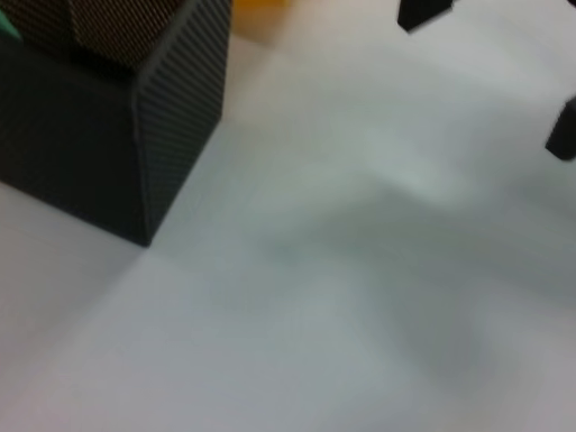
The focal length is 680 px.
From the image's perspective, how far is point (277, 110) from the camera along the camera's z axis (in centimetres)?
31.1

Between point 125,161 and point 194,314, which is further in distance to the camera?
point 194,314

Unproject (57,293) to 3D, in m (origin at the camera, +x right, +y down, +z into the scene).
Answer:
(-0.088, 0.030, 0.262)

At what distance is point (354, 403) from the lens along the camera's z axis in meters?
0.26

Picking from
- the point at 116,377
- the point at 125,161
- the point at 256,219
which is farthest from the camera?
the point at 256,219

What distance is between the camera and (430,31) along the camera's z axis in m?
0.34

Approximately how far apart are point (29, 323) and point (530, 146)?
0.751 ft

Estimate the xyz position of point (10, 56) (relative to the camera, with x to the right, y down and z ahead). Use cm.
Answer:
(-7.5, -4.3, 18.4)

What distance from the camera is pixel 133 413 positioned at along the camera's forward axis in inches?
9.73

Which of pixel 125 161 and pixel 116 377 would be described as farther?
pixel 116 377

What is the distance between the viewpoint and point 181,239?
27.8 centimetres

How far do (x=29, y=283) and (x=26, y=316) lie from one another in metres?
0.01

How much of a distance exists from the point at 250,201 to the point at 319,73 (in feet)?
0.25

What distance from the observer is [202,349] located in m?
0.26

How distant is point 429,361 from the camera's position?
0.27m

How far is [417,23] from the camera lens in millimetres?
229

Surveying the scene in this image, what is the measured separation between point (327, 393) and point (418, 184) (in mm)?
101
